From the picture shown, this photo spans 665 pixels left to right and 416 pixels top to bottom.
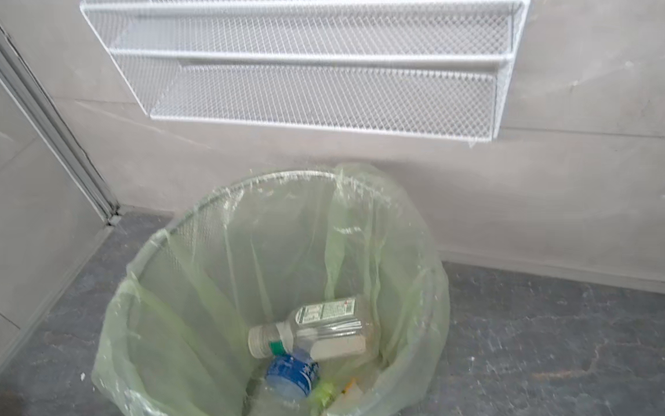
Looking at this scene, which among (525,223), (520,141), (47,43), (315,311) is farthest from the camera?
(47,43)

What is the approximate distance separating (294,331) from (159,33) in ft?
1.153

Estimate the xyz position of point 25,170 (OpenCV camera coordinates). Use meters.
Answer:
(-0.543, -0.058, 0.716)

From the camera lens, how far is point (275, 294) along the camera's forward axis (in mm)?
471

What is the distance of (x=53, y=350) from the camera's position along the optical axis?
616mm

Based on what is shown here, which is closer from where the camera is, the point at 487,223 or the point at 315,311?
the point at 315,311

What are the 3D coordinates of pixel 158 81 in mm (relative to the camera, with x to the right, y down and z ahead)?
(-224, -148, 533)

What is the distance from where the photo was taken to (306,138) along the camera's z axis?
613 millimetres

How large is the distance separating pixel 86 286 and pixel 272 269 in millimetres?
448

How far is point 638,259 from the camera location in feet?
1.899

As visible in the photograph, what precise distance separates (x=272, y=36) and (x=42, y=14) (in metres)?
0.413

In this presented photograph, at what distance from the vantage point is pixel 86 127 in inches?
29.17

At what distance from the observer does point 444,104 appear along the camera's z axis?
445 mm

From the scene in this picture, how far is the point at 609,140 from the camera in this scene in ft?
1.590

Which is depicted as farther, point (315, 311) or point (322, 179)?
point (315, 311)

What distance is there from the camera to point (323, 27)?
1.415ft

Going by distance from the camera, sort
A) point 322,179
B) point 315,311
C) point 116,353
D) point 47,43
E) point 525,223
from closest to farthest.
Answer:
point 116,353, point 322,179, point 315,311, point 525,223, point 47,43

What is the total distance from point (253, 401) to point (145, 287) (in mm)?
241

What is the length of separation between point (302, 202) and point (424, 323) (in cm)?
19.6

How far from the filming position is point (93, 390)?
1.848 feet

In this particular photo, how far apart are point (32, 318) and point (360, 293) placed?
593mm

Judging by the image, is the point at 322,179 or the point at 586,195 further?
the point at 586,195

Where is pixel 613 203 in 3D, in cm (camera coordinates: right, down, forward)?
(39.0, -0.3, 53.5)
